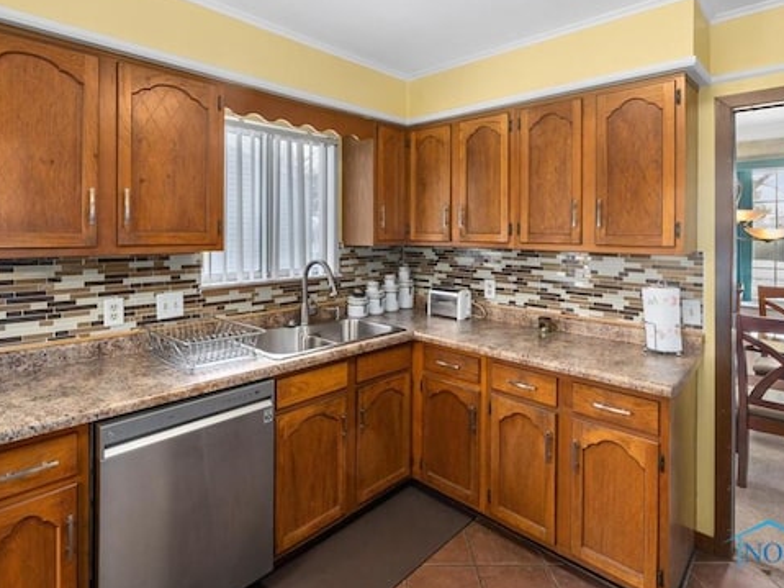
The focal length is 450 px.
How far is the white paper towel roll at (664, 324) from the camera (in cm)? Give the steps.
Opposite edges: (661, 286), (665, 353)
True size: about 30.8 cm
Size in the image = sqrt((665 - 661)^2 + (353 - 286)^2) = 67 px
Depth = focal length * true size / size in the image = 450 * 30.8 / 67 = 206.9 cm
